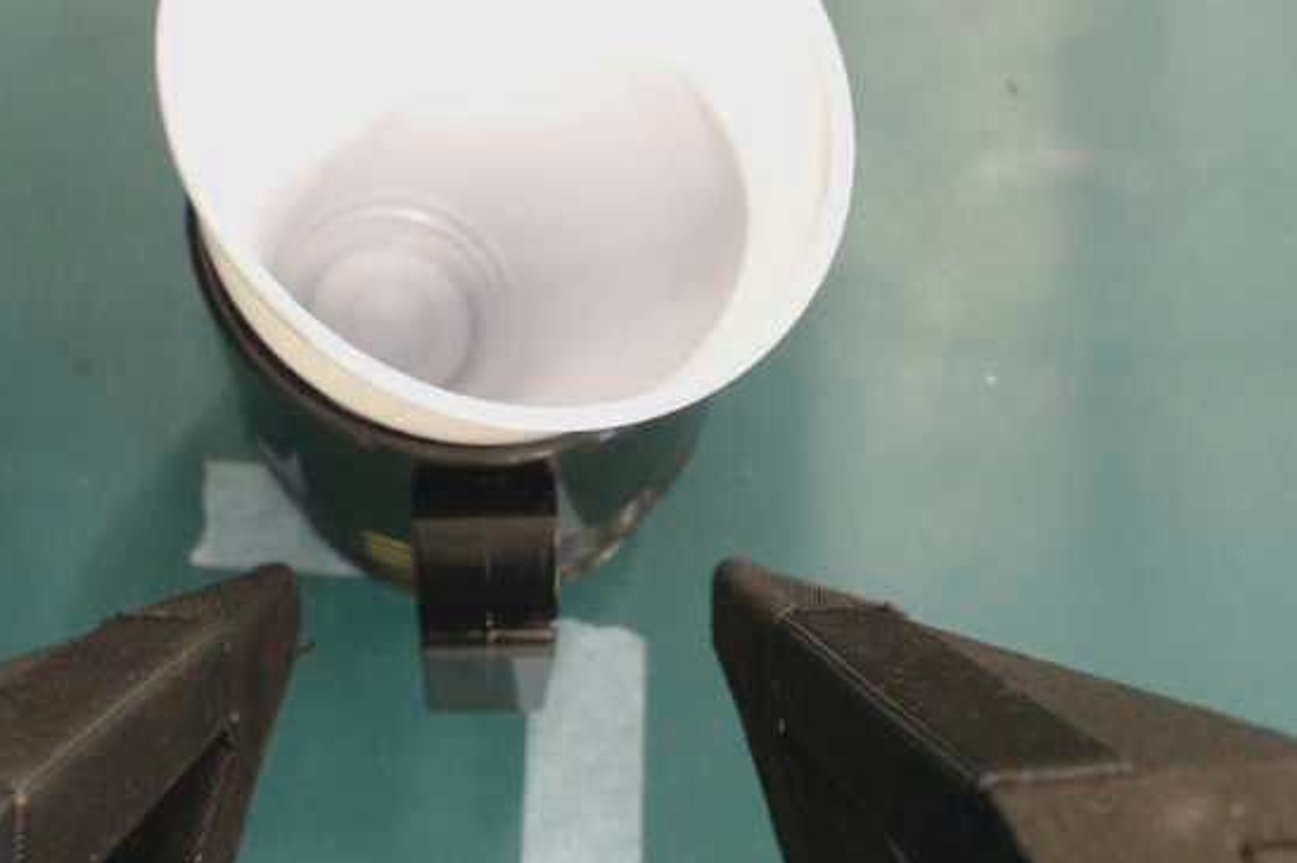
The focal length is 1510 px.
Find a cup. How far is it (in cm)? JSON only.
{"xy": [518, 202], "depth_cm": 22.3}
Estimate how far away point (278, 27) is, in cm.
18.5
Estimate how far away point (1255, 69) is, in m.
0.286
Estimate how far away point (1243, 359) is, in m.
0.262
